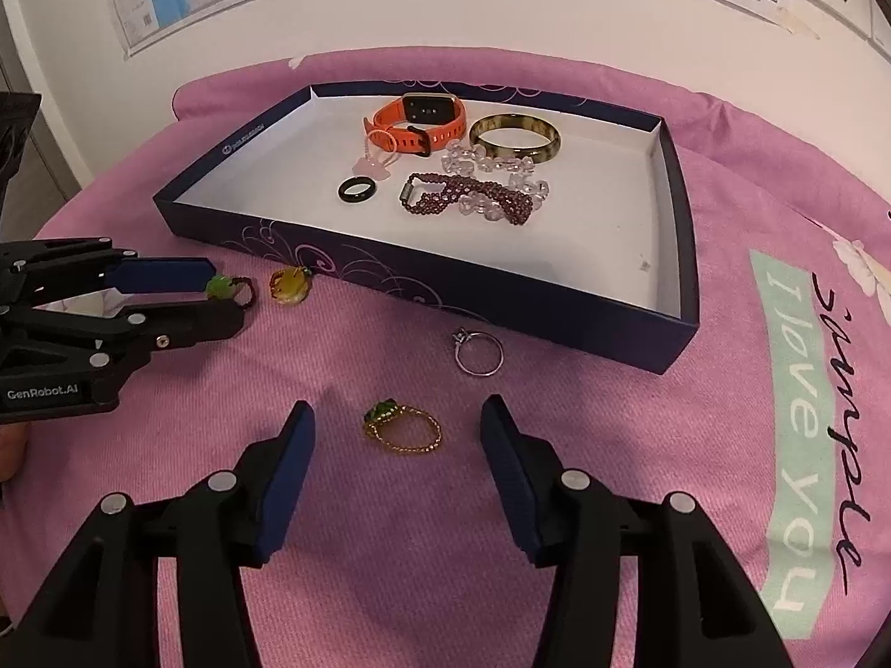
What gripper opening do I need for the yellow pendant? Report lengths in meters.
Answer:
Around 0.021 metres
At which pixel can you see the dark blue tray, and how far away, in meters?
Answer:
(456, 280), 0.137 metres
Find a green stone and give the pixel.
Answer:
(405, 425)
